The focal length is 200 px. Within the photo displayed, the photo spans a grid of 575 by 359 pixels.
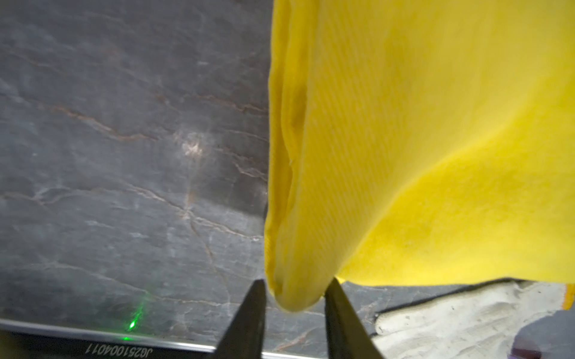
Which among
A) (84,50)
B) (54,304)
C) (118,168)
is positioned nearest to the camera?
(84,50)

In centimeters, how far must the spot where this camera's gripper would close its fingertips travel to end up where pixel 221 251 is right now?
5.4

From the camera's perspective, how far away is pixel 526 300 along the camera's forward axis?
0.19 metres

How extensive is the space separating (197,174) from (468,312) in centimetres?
25.7

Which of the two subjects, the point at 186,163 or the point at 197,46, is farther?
the point at 186,163

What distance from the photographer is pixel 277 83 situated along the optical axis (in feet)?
0.28

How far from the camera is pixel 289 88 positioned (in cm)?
8.3

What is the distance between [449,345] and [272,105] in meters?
0.28

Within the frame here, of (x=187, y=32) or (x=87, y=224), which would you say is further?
(x=87, y=224)

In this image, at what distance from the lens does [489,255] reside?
0.12 meters

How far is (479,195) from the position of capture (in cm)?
10.7

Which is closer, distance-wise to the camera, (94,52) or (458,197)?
(94,52)

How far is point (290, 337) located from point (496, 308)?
192 mm

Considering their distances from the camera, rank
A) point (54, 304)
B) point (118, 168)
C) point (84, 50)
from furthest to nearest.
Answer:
point (54, 304)
point (118, 168)
point (84, 50)

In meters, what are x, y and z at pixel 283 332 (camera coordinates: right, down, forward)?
(-0.005, 0.127, 0.176)

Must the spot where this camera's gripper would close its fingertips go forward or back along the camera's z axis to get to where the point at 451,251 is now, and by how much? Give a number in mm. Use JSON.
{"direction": "forward", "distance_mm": 21}

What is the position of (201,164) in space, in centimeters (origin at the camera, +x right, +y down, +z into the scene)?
(-4.4, -0.6, 10.1)

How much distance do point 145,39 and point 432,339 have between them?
0.31m

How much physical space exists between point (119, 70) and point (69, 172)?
56mm

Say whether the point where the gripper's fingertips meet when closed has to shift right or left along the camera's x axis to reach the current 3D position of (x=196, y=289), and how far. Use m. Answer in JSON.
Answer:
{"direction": "left", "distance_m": 0.065}

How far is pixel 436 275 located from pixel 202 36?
17.8cm

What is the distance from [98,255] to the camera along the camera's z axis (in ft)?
0.39

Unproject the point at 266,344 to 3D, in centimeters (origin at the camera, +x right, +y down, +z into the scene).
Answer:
(-2.1, 14.1, 18.1)

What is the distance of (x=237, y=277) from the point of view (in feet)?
0.46

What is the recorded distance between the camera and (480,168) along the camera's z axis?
103 mm

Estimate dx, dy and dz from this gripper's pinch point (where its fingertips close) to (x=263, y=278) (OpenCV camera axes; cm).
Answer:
(-1.8, 1.6, 4.7)

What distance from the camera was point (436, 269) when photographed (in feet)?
0.41
